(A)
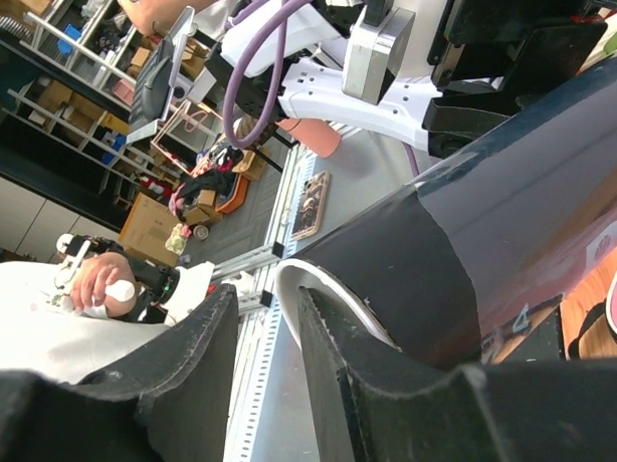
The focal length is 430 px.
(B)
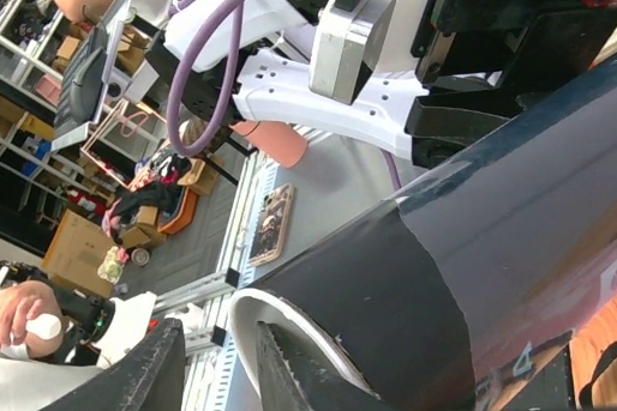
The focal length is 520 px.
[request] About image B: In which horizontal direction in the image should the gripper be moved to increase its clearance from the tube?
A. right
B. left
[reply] B
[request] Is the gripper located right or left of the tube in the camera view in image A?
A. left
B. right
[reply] A
